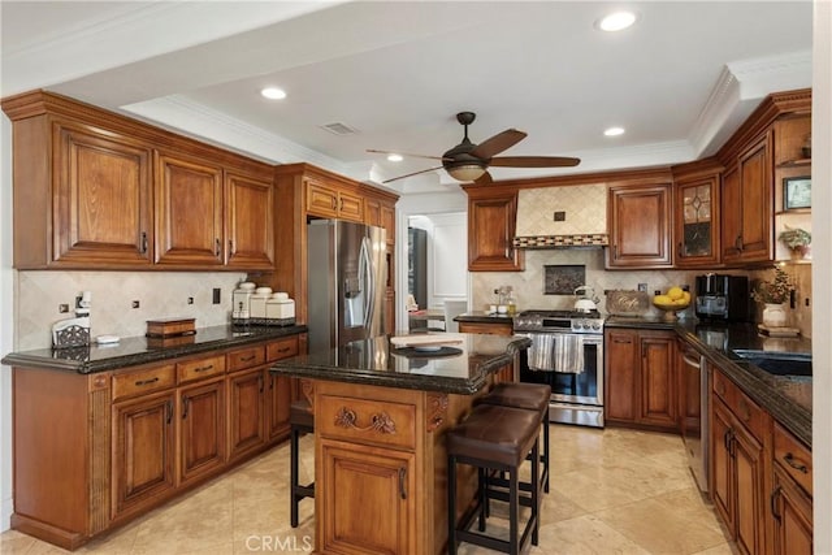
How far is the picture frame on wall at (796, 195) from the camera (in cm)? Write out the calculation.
Opposite edges: (796, 176), (796, 210)
Real size ≈ 18.6 cm
Size in pixels = 210 - 176 = 34 px
Focal length ≈ 460 px
Distance from the camera = focal length * real size / size in pixels = 460 * 18.6 / 34 = 251.6 cm
